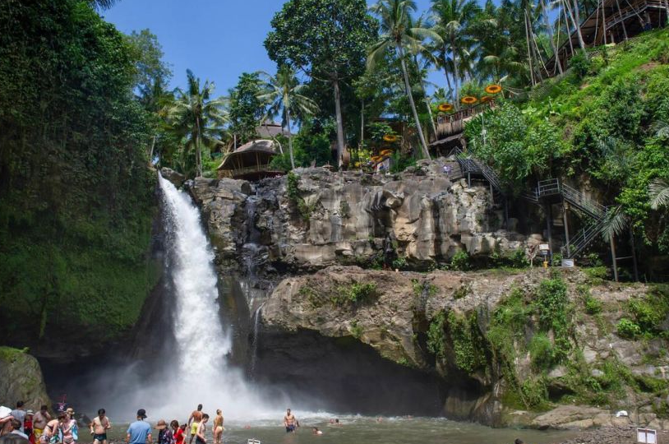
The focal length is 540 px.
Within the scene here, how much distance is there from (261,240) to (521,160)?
15.6m

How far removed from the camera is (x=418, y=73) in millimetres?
47192

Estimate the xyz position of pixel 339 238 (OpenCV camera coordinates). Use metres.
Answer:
(0.26, 0.97, 31.48)

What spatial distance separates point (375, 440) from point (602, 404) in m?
8.28

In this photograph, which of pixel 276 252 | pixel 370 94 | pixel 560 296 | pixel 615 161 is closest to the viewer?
pixel 560 296

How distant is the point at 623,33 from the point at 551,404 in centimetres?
3469

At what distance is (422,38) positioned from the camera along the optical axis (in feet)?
149

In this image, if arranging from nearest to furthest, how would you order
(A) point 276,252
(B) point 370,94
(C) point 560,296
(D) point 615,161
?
(C) point 560,296, (D) point 615,161, (A) point 276,252, (B) point 370,94

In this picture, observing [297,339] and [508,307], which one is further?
[297,339]

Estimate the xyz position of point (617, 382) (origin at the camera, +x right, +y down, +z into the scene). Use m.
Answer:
(10.39, 5.89, 19.83)

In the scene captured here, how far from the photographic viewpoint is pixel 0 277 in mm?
23444

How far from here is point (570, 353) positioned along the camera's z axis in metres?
20.7

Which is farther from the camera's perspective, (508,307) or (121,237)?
(121,237)

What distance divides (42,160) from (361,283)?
1591 centimetres

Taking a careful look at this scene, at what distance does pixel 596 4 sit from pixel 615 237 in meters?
33.1

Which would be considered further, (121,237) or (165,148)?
(165,148)

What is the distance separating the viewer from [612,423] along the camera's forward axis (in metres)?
18.9

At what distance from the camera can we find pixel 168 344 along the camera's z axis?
29.3 metres

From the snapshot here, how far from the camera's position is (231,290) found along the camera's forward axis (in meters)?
30.1

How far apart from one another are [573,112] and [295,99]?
24.0 m

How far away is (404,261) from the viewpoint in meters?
30.3

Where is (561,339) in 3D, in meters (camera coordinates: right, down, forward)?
(8.68, 4.50, 20.66)

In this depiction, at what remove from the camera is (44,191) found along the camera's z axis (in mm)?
25116
